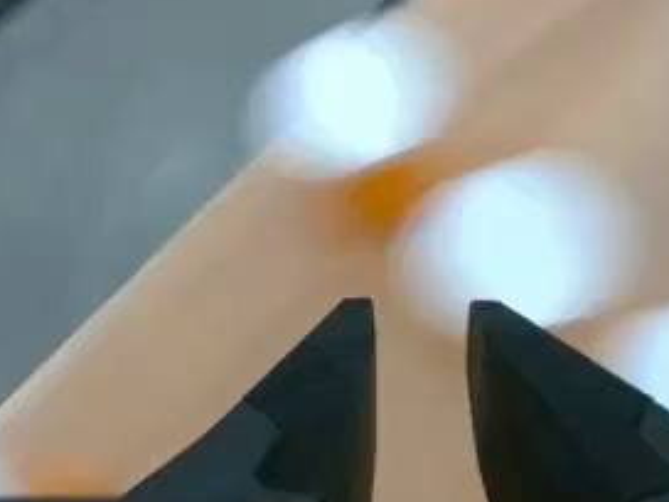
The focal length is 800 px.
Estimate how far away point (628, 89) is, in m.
0.28
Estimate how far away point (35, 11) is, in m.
1.61
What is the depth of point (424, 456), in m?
0.25
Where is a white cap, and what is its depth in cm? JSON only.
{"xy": [517, 239], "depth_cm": 20.1}
